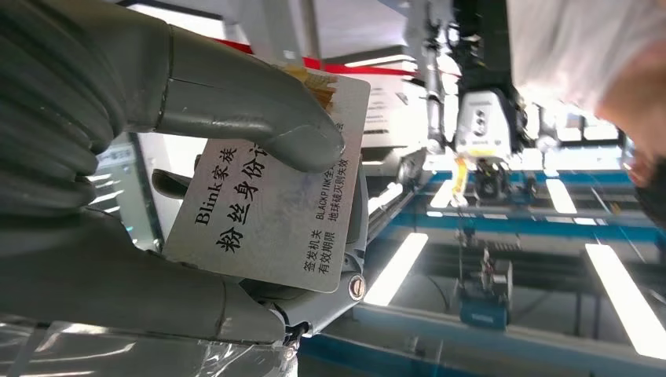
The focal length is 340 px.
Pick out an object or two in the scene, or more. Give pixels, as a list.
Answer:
- ID card (270, 204)

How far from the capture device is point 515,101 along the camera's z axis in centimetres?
181.9
